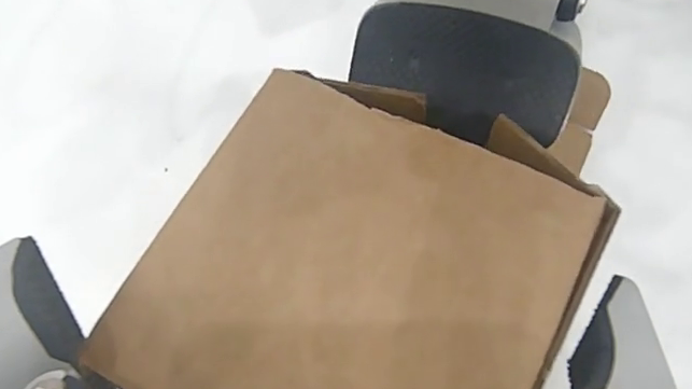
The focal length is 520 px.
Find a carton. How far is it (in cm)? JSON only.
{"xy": [350, 324], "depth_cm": 9.6}
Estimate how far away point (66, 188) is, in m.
0.211
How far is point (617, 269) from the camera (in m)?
0.179
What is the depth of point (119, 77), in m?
0.230
